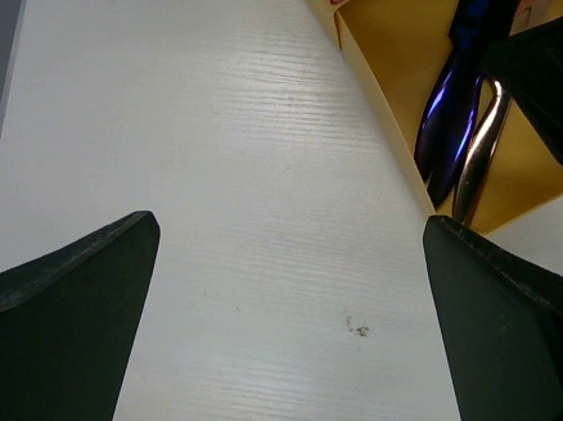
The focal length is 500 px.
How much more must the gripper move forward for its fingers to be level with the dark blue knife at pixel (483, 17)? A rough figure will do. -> Roughly 0.21m
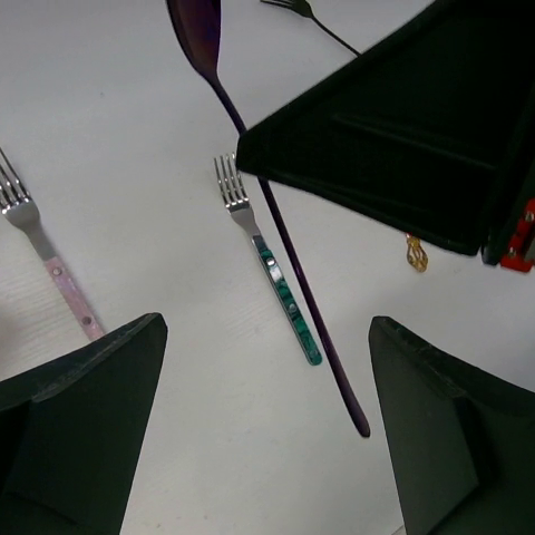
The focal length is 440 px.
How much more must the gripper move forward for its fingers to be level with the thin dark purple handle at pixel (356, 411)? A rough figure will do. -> Roughly 0.07m
